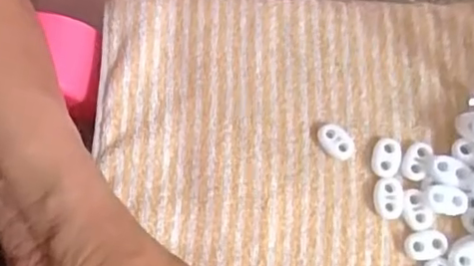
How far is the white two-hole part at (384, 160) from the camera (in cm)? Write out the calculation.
Endpoints: (386, 137), (386, 177)
Physical size ≈ 2.2 cm
Apparent size = 177 - 137 = 40 px
Focal length ≈ 590 px
Distance from the camera = focal length * physical size / apparent size = 590 * 2.2 / 40 = 32.5 cm
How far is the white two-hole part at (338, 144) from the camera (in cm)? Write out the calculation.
Endpoints: (318, 127), (352, 157)
Physical size ≈ 2.5 cm
Apparent size = sqrt((352 - 318)^2 + (157 - 127)^2) = 45 px
Distance from the camera = focal length * physical size / apparent size = 590 * 2.5 / 45 = 32.8 cm
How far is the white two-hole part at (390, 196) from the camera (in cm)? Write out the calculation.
Endpoints: (388, 178), (388, 220)
Physical size ≈ 2.3 cm
Apparent size = 220 - 178 = 42 px
Distance from the camera = focal length * physical size / apparent size = 590 * 2.3 / 42 = 32.3 cm
